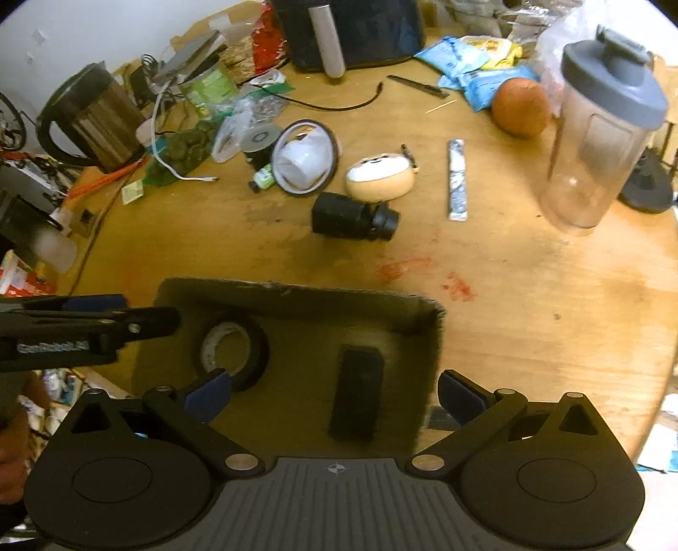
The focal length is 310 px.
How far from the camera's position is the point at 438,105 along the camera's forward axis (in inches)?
14.69

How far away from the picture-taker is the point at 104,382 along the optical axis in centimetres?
31.8

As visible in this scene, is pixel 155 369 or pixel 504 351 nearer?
pixel 504 351

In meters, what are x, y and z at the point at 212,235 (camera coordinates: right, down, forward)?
(-0.154, -0.074, 0.371)

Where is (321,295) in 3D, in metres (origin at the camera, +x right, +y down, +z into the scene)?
(-0.010, 0.000, 0.217)

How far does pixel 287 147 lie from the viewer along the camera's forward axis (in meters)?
0.321

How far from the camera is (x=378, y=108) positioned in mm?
399

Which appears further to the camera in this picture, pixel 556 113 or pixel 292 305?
pixel 556 113

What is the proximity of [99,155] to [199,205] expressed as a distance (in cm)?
38.0

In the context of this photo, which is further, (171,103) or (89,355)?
(171,103)

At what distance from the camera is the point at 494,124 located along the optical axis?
0.335 metres

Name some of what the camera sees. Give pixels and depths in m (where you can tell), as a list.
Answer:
- roll (233,354): 0.285 m
- shaker bottle (601,126)
- black block (357,391): 0.235 m
- orange (521,106): 0.274 m

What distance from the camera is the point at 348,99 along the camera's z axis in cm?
42.7

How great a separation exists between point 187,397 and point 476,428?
0.088 m

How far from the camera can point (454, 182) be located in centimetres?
29.8

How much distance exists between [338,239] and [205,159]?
0.999ft

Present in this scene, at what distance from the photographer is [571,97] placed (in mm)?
147

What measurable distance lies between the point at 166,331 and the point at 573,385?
301 millimetres
